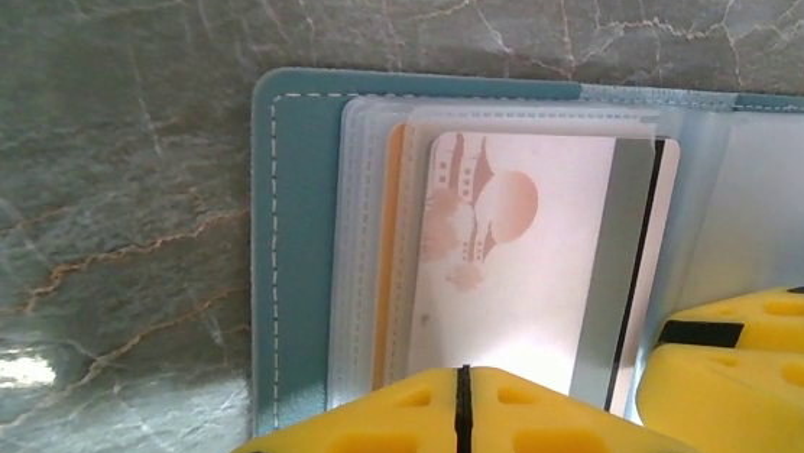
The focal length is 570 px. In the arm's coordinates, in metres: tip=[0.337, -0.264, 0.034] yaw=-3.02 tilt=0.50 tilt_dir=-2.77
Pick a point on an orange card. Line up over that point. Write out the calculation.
Orange card: at (388, 269)
Where the gripper would land: (433, 357)
Offset right in the picture ≈ -0.006 m
Offset up in the picture ≈ 0.018 m
Picture right, in the arm's axes = (cos(yaw), sin(yaw)) = (cos(-3.02), sin(-3.02)) = (-0.993, -0.121)
Picture up, in the arm's axes = (-sin(yaw), cos(yaw)) = (0.121, -0.993)
Move = offset right * picture right + offset up * picture up = -0.006 * (-0.993, -0.121) + 0.018 * (0.121, -0.993) = (0.008, -0.017) m
Target = tip + move = (0.337, -0.264) + (0.008, -0.017) = (0.345, -0.281) m
Distance to move = sqrt(0.008^2 + (-0.017)^2) = 0.019 m
Lined up before moving (within 0.02 m)? 0.019 < 0.02, so yes
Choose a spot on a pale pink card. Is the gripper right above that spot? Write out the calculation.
Pale pink card: at (506, 255)
Where the gripper would land: (433, 357)
Offset right in the picture ≈ 0.015 m
Offset up in the picture ≈ 0.016 m
Picture right, in the arm's axes = (cos(yaw), sin(yaw)) = (cos(-3.02), sin(-3.02)) = (-0.993, -0.121)
Picture up, in the arm's axes = (-sin(yaw), cos(yaw)) = (0.121, -0.993)
Move = offset right * picture right + offset up * picture up = 0.015 * (-0.993, -0.121) + 0.016 * (0.121, -0.993) = (-0.013, -0.018) m
Target = tip + move = (0.337, -0.264) + (-0.013, -0.018) = (0.324, -0.282) m
Distance to move = sqrt((-0.013)^2 + (-0.018)^2) = 0.022 m
Lined up (within 0.02 m)? 0.022 >= 0.02, so no
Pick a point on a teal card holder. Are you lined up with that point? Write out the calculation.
Teal card holder: at (289, 269)
Where the gripper would land: (433, 357)
Offset right in the picture ≈ -0.022 m
Offset up in the picture ≈ 0.020 m
Picture right, in the arm's axes = (cos(yaw), sin(yaw)) = (cos(-3.02), sin(-3.02)) = (-0.993, -0.121)
Picture up, in the arm's axes = (-sin(yaw), cos(yaw)) = (0.121, -0.993)
Move = offset right * picture right + offset up * picture up = -0.022 * (-0.993, -0.121) + 0.020 * (0.121, -0.993) = (0.024, -0.017) m
Target = tip + move = (0.337, -0.264) + (0.024, -0.017) = (0.361, -0.281) m
Distance to move = sqrt(0.024^2 + (-0.017)^2) = 0.029 m
Lined up (within 0.02 m)? 0.029 >= 0.02, so no
